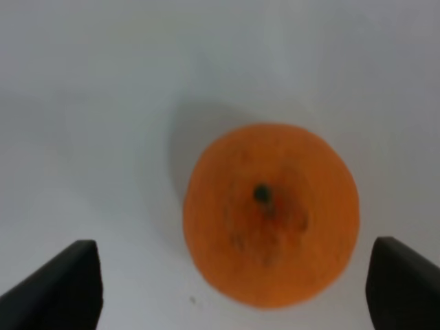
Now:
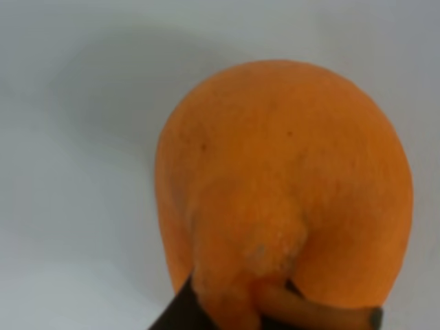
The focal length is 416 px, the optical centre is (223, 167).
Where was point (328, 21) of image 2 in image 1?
[304, 93]
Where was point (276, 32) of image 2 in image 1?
[270, 99]
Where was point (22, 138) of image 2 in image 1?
[96, 163]
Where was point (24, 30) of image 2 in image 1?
[103, 92]
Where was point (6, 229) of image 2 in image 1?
[80, 225]
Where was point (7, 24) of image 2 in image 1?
[92, 87]
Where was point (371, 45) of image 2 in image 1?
[333, 110]
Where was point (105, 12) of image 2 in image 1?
[158, 82]
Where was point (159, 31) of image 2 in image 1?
[193, 95]
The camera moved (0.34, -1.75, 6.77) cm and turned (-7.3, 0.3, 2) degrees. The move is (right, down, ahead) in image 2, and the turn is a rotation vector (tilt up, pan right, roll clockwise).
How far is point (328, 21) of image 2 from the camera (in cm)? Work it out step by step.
Match in image 1: (304, 93)
Lens distortion: small
Without the rotation = (304, 93) rotated by (7.3, -0.3, -2) degrees = (301, 34)
Shift in x = 301 - 328 = -27 px
Pixels from centre = 301 - 223 = 78 px
Depth = (focal length × move right - pixels from centre × move ahead) / shift = (416 × 0.34 - 78 × 6.77) / (-27) = (141.44 - 528.06) / (-27) = -386.62 / (-27) = 14.3 cm
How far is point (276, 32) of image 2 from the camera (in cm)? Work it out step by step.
Match in image 1: (270, 99)
Lens distortion: small
Without the rotation = (270, 99) rotated by (7.3, -0.3, -2) degrees = (266, 42)
Shift in x = 266 - 276 = -10 px
Pixels from centre = 266 - 223 = 43 px
Depth = (focal length × move right - pixels from centre × move ahead) / shift = (416 × 0.34 - 43 × 6.77) / (-10) = (141.44 - 291.11) / (-10) = -149.67 / (-10) = 15.0 cm
